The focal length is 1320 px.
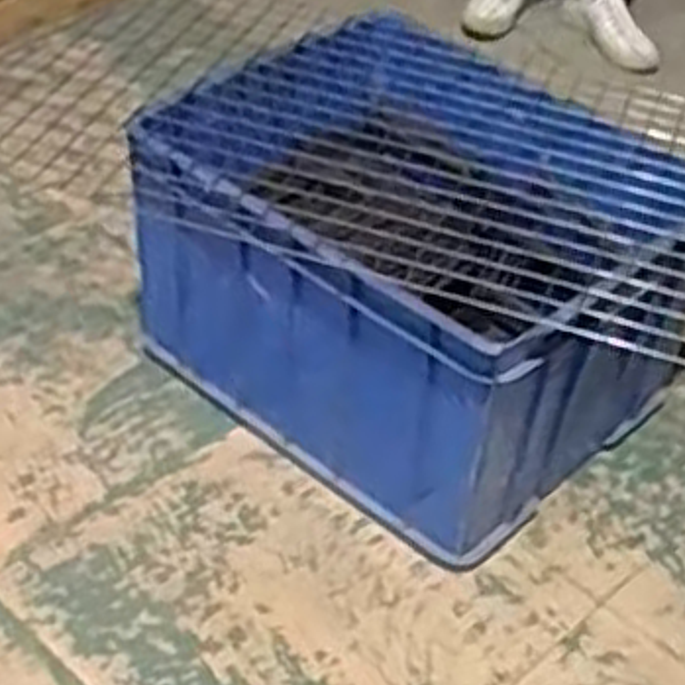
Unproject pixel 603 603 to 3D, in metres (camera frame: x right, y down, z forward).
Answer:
(0.303, 0.303, 1.510)

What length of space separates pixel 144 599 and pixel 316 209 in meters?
0.48

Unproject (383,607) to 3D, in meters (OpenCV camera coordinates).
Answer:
(0.047, 0.300, 1.486)

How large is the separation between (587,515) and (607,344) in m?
0.26

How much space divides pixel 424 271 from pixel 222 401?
0.38 metres

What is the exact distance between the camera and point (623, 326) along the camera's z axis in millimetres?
1442

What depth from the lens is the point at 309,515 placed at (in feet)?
5.19

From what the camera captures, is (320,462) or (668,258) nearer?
(668,258)

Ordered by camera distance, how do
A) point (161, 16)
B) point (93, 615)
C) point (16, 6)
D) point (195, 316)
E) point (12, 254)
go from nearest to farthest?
point (93, 615) → point (195, 316) → point (12, 254) → point (16, 6) → point (161, 16)

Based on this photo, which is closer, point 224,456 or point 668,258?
point 668,258

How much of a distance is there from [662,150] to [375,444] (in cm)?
51.7

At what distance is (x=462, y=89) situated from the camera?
172.0 centimetres

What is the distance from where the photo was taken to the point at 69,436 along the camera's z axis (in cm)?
167.1

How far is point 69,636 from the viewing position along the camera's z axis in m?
1.43

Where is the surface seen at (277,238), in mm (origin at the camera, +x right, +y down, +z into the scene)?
(-69, -111, 1431)

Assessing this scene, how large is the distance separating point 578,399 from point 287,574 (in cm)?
39.1

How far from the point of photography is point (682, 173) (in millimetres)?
1609

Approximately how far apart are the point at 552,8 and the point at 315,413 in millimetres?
1278

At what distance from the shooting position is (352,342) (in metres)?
1.48

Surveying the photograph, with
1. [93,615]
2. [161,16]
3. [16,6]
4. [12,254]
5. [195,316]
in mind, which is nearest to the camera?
[93,615]

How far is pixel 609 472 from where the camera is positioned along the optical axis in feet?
5.46

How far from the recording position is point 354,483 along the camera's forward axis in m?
1.59

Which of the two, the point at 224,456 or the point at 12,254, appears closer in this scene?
the point at 224,456
